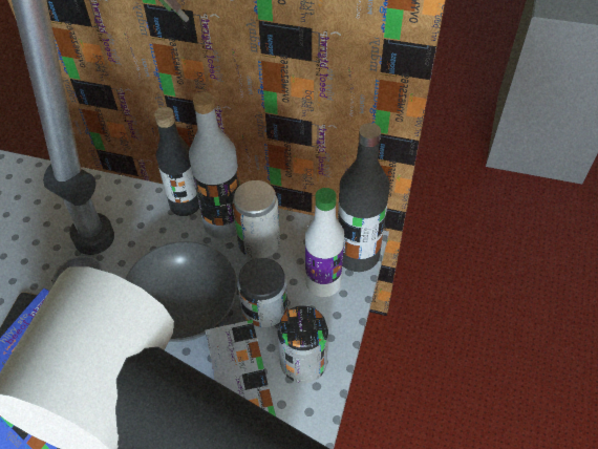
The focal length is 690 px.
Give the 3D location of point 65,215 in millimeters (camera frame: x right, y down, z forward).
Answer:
(-438, -17, 1273)

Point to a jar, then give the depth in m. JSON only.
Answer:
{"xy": [262, 292], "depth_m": 1.050}

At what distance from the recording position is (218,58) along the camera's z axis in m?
1.39

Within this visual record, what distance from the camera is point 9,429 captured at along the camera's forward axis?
0.78 meters

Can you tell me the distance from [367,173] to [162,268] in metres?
0.40

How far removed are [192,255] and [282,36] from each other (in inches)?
17.79

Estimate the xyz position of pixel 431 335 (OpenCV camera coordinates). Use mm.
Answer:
(373, 312, 1960)

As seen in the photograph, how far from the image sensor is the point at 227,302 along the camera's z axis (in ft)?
3.69

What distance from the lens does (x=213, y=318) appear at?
1124 mm

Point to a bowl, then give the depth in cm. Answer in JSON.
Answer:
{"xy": [188, 285], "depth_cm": 117.1}

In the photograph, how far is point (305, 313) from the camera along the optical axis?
3.282 feet

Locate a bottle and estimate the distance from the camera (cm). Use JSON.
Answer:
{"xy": [175, 166], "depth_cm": 115.9}

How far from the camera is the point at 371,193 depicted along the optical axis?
1.03 metres

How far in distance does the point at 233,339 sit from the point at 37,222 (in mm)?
487

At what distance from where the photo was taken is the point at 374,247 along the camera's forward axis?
3.742 ft

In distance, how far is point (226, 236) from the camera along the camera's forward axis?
123.1 cm
